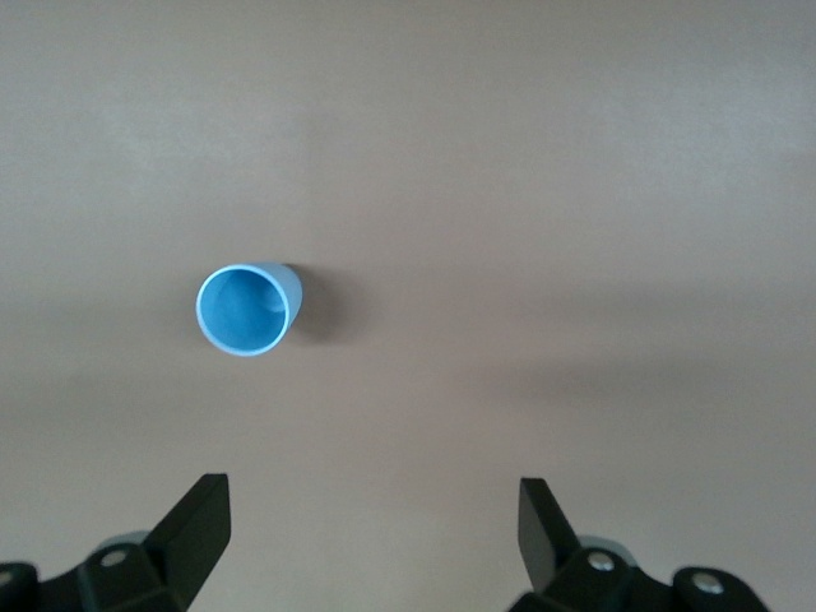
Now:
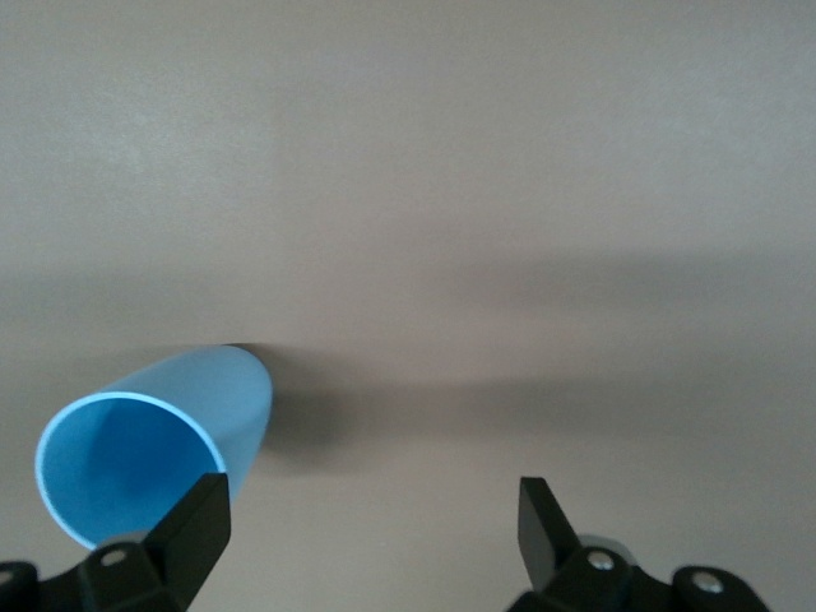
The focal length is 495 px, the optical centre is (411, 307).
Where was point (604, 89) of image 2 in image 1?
[486, 120]
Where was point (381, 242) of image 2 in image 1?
[365, 204]
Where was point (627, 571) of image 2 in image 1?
on the gripper
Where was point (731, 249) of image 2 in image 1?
[561, 208]
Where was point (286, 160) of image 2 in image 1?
[313, 158]
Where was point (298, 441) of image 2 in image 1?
[317, 322]
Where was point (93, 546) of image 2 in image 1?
[220, 347]
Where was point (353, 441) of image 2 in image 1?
[349, 322]
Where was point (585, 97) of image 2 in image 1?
[476, 124]
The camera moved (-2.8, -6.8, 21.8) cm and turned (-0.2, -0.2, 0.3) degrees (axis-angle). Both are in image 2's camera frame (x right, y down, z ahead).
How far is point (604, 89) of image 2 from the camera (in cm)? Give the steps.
Match in image 1: (486, 120)
Lens distortion: small
Corrected for the turn = (486, 120) rotated by (0.2, 0.2, -0.3) degrees = (487, 118)
Disparity in x = 487 - 604 = -117 px
Pixels from centre = 487 - 411 = 76 px
Depth = (focal length * move right - pixels from centre * move ahead) / disparity = (495 * (-2.8) - 76 * 21.8) / (-117) = (-1386 - 1656.8) / (-117) = -3042.8 / (-117) = 26.0 cm
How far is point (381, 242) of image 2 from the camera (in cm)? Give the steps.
Match in image 1: (365, 204)
Lens distortion: small
Corrected for the turn = (365, 204) rotated by (0.2, 0.2, -0.3) degrees = (366, 202)
Disparity in y = 202 - 242 = -40 px
Pixels from centre = 202 - 307 = -105 px
Depth = (focal length * move down - pixels from centre * move ahead) / disparity = (495 * (-6.8) - (-105) * 21.8) / (-40) = (-3366 - (-2289)) / (-40) = -1077 / (-40) = 26.9 cm
